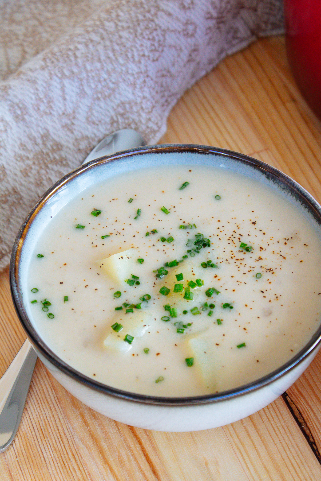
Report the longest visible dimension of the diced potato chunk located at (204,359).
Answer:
End to end, the diced potato chunk located at (204,359) spans about 2.5 centimeters.
